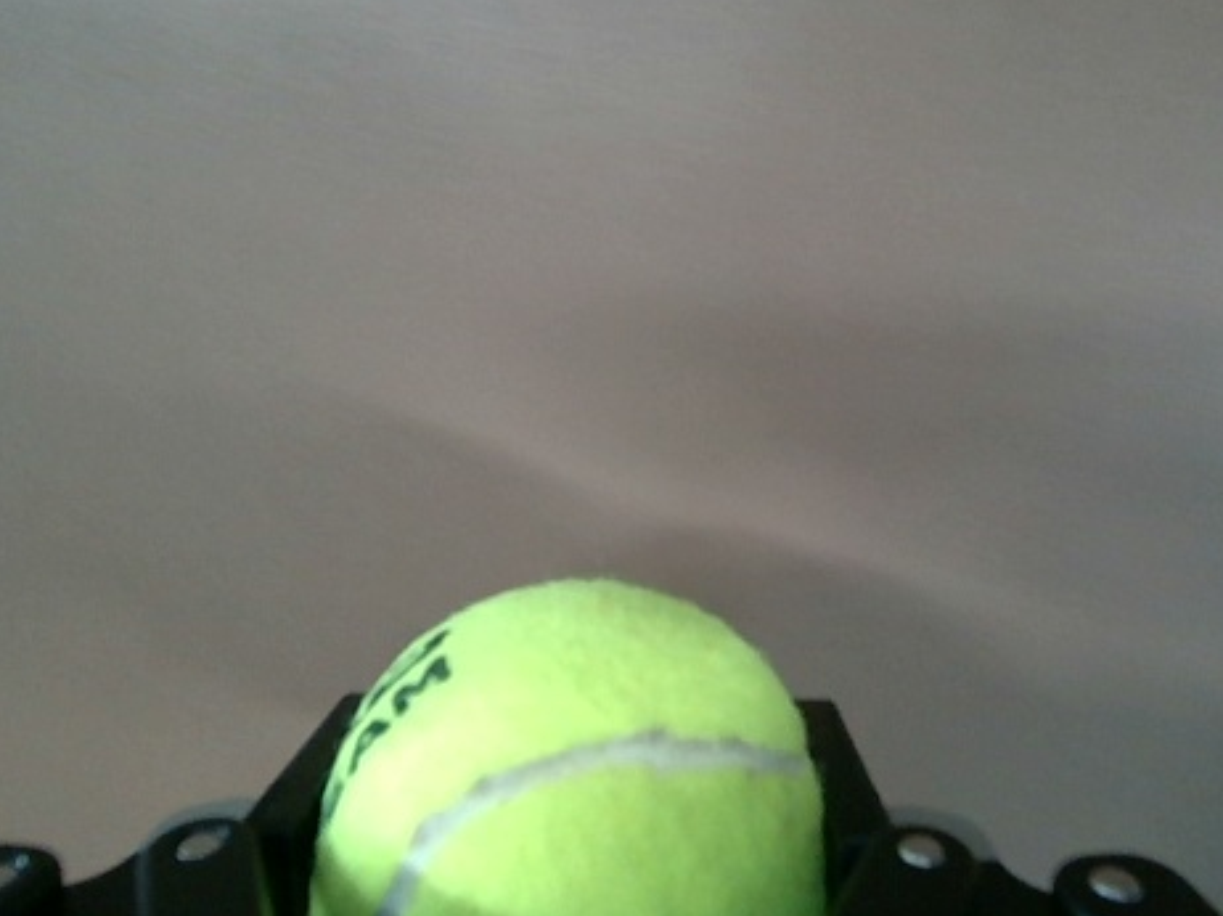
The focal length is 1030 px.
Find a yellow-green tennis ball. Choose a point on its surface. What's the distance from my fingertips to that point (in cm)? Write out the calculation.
Where the fingertips would meet: pixel (595, 745), depth ≈ 16.4 cm
Yellow-green tennis ball: pixel (570, 806), depth ≈ 11.1 cm
Forward = object depth - fingertip depth = 11.1 - 16.4 = -5.3 cm
Right of the fingertips ≈ 0.1 cm
Down from the fingertips ≈ -1.2 cm
Straight-line distance = √(forward² + right² + down²) = √((-5.3)² + 0.1² + (-1.2)²) = 5.4 cm
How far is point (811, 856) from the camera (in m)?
0.120
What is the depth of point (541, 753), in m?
0.114
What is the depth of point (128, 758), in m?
0.200
